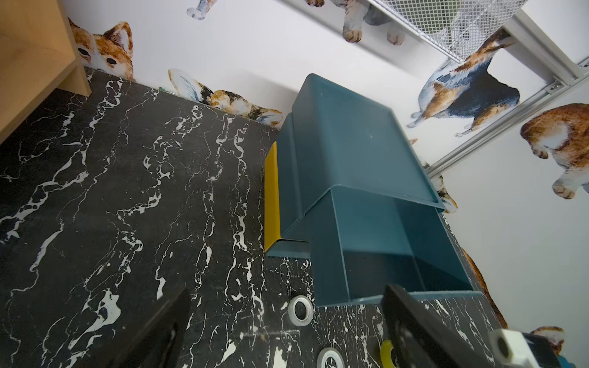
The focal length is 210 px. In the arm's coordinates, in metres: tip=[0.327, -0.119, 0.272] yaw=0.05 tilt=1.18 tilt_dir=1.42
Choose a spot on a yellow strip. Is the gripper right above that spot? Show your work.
Yellow strip: at (271, 165)
Going straight down, the gripper lands at: (206, 334)
Gap right in the picture ≈ 0.058 m
Gap up in the picture ≈ 0.264 m
Picture right, in the arm's axes = (cos(yaw), sin(yaw)) = (cos(0.05), sin(0.05)) = (0.999, 0.050)
Picture up, in the arm's axes = (-sin(yaw), cos(yaw)) = (-0.050, 0.999)
Move = gap right · picture right + gap up · picture up = 0.058 · (0.999, 0.050) + 0.264 · (-0.050, 0.999) = (0.045, 0.267) m
Goal = tip + move = (0.327, -0.119) + (0.045, 0.267) = (0.372, 0.148) m
Length of the move = √(0.045² + 0.267²) = 0.271 m
Lined up (within 0.02 m)? 0.271 ≥ 0.02, so no
